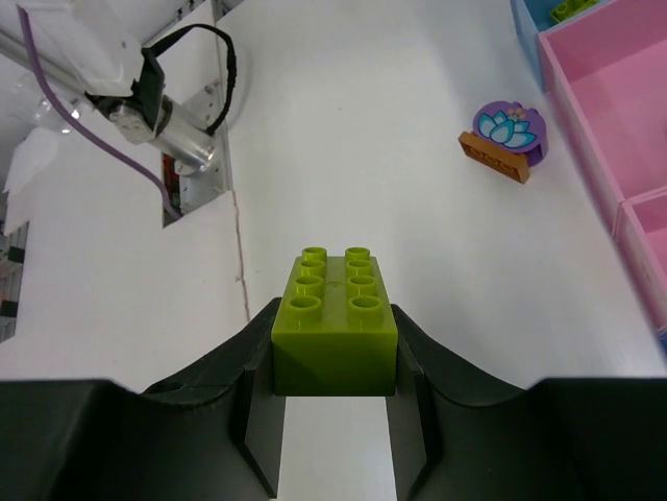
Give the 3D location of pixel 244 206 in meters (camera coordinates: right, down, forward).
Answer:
(-0.122, -0.062, 0.519)

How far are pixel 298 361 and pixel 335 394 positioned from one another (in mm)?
13

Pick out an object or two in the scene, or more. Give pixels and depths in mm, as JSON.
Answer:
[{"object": "green brick", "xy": [334, 325], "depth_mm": 104}]

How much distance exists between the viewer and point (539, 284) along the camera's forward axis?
12.87 inches

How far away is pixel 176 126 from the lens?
524 millimetres

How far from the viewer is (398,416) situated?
0.104 metres

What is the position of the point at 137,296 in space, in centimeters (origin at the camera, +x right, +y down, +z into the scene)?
(-28.5, 5.8, 56.9)

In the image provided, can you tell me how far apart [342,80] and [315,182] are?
0.436ft

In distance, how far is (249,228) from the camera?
0.505 meters

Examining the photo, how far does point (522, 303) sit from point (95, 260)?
627mm

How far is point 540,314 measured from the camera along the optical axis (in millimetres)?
320

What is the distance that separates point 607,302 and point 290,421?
0.973 ft

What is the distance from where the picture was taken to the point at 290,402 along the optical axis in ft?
1.342

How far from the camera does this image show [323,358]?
0.102 metres

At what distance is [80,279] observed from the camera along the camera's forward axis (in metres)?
0.655

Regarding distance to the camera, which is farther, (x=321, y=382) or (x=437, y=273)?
(x=437, y=273)

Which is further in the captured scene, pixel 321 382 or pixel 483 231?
pixel 483 231

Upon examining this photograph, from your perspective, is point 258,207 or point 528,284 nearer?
point 528,284
